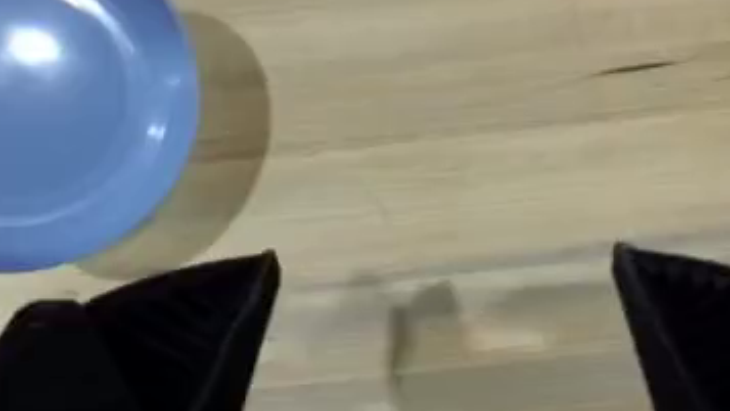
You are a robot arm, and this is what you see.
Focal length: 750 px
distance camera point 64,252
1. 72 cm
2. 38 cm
2.
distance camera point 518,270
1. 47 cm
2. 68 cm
1.
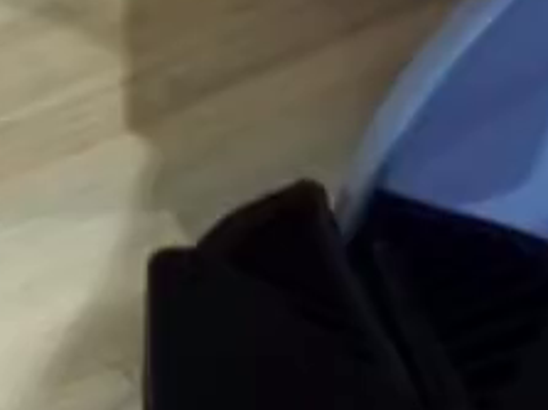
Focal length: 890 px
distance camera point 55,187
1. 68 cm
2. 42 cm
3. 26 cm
3.
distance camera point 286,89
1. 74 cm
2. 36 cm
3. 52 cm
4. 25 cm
4.
